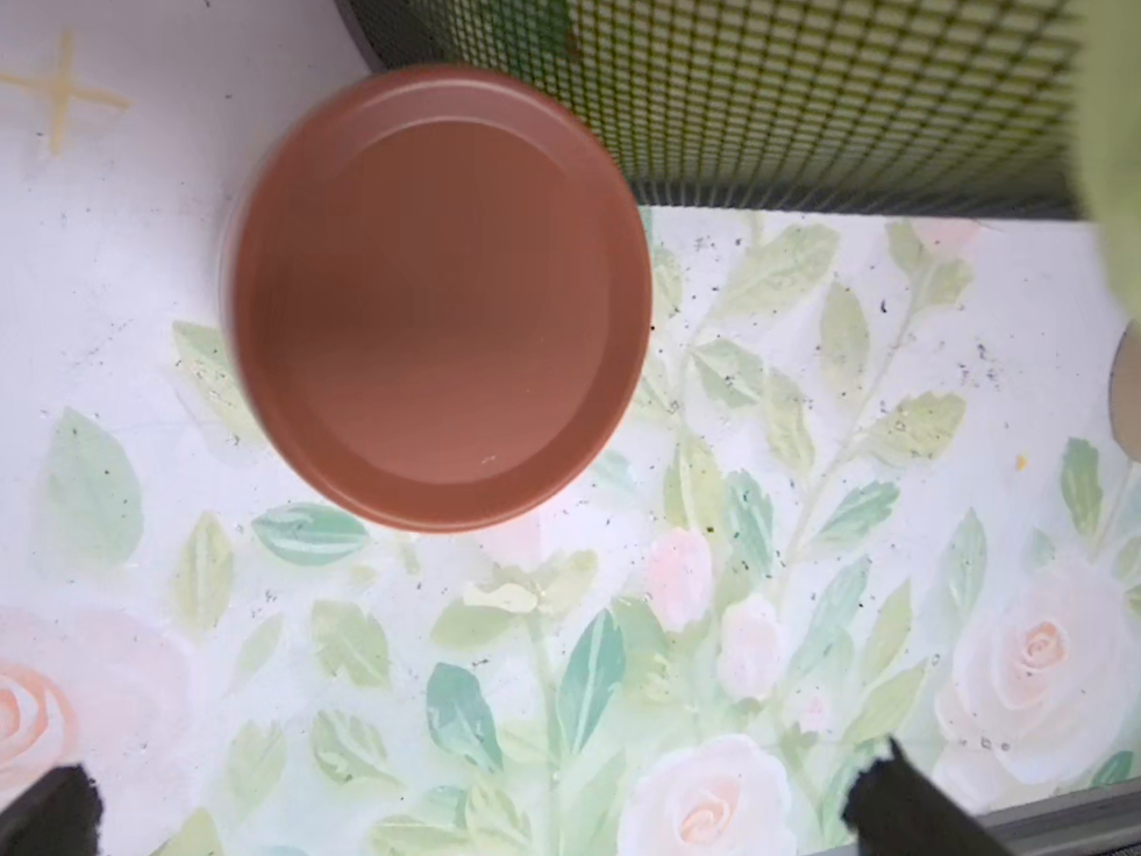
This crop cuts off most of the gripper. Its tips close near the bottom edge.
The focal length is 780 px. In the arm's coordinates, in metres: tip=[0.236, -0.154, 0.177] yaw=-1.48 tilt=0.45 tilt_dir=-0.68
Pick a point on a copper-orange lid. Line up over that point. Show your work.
Copper-orange lid: pixel (437, 322)
Spot straight below the gripper: (323, 457)
Error right in the image ≈ 0.009 m
Error up in the image ≈ 0.050 m
Image right, in the arm's axes = (cos(yaw), sin(yaw)) = (cos(-1.48), sin(-1.48)) = (0.091, -0.996)
Image up, in the arm's axes = (-sin(yaw), cos(yaw)) = (0.996, 0.091)
Move = error right × image right + error up × image up = 0.009 × (0.091, -0.996) + 0.050 × (0.996, 0.091) = (0.051, -0.004) m
Goal = tip + move = (0.236, -0.154) + (0.051, -0.004) = (0.287, -0.158) m
Distance to move = √(0.051² + (-0.004)²) = 0.051 m
Already lined up (within 0.02 m)? 0.051 ≥ 0.02, so no
